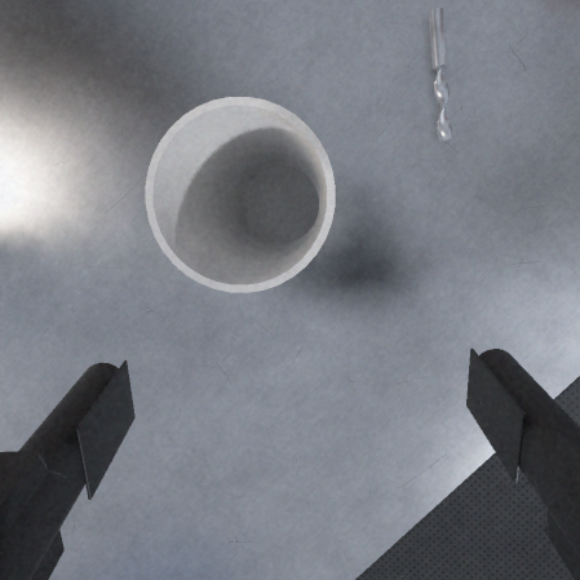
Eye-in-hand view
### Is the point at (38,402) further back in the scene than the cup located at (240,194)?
Yes

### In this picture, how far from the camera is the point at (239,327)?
29.5 cm

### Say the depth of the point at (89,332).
30.9 cm

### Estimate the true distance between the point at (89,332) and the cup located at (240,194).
13.3 cm

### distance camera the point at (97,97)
28.6 cm

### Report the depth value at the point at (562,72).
24.9 cm

